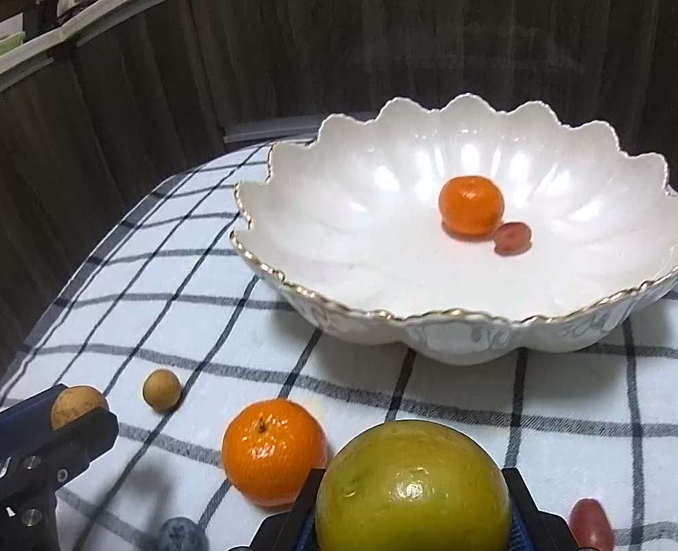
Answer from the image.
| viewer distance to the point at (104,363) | 25.8 cm |
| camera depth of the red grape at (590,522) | 11.4 cm |
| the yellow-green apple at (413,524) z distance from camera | 6.9 cm |
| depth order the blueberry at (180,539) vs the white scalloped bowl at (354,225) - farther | The white scalloped bowl |
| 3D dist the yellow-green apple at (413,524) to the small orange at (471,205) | 22.9 cm |
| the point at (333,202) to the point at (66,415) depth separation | 18.4 cm |
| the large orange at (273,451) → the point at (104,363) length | 17.8 cm |
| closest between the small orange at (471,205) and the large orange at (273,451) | The large orange |
